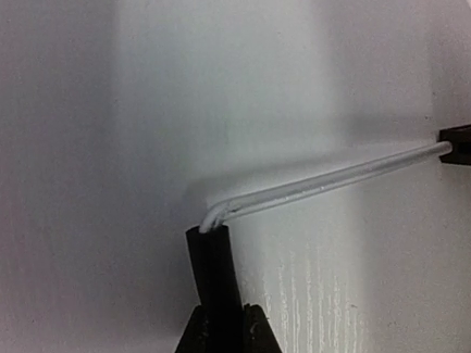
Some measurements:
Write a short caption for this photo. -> Pale rod between black parts
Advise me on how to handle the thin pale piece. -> Grip it gently; avoid bending it.
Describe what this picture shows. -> A thin, pale, shiny rod or tube runs between a black stick-like part near the bottom and a dark piece at the right edge, against a plain whitish-grey surface.
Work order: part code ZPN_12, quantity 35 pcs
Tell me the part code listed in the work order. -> The part code is ZPN_12.
Along the direction of approach, how far does the thin white rod near (327,185) lie ahead of the tips? Roughly is fine. Reply in plain English. -> Moving straight along its axis, the tool tip reaches the level of the thin white rod near (327,185) after 31 millimeters.
